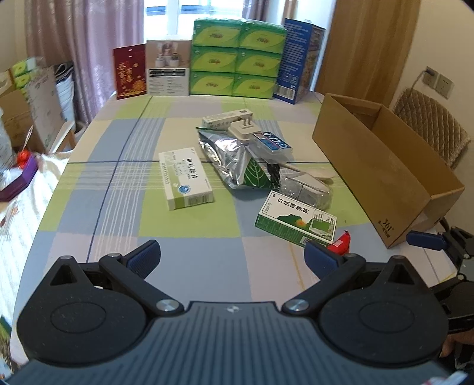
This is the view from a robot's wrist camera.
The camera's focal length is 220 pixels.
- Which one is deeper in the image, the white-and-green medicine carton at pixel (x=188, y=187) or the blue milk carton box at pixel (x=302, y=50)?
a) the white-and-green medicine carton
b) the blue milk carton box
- b) the blue milk carton box
